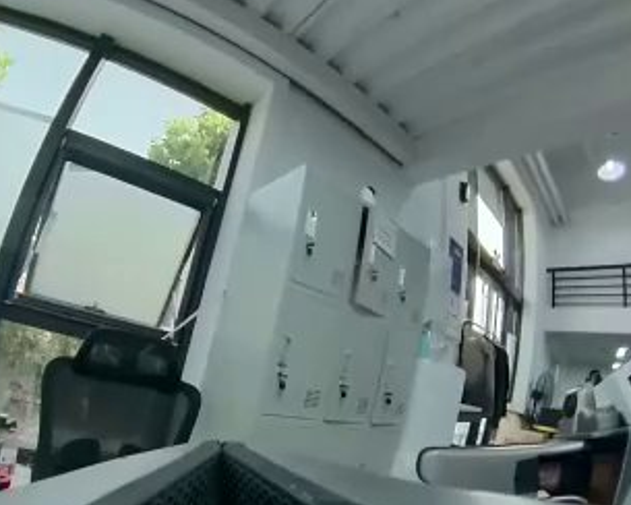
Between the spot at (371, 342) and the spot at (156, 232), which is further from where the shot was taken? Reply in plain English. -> The spot at (156, 232) is more distant.
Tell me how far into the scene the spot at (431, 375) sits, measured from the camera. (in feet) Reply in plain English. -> I'd estimate 5.1ft.
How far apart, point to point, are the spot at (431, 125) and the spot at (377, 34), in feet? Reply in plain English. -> Approximately 2.7ft.
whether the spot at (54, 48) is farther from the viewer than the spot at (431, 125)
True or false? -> False
